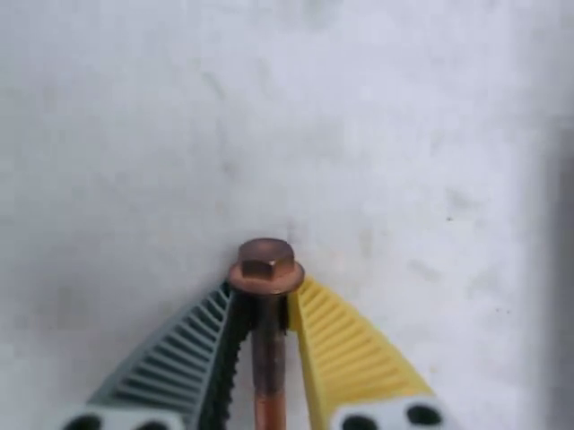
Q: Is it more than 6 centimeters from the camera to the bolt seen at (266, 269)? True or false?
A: True.
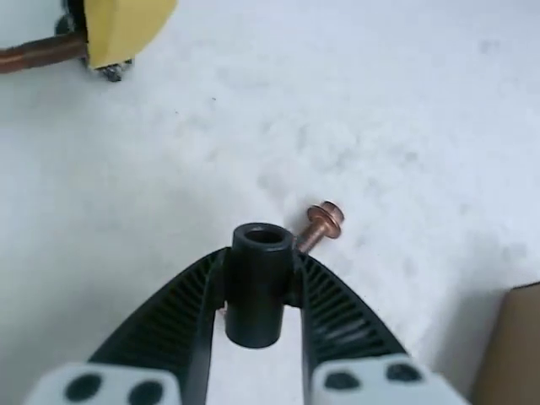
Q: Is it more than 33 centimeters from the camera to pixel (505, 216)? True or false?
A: False.
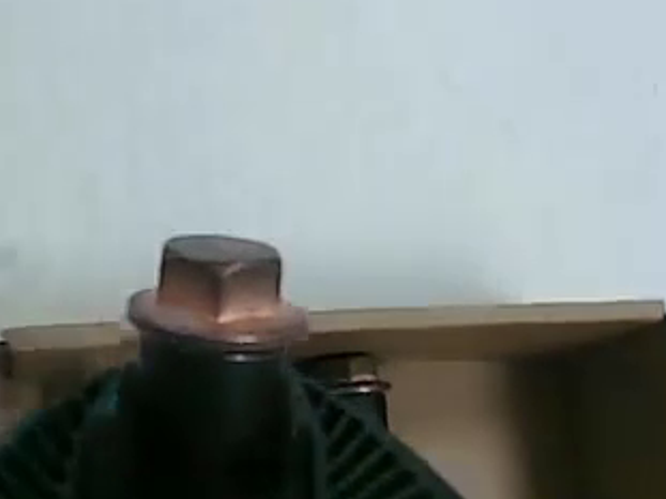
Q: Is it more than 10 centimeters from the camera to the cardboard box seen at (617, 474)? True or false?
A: True.
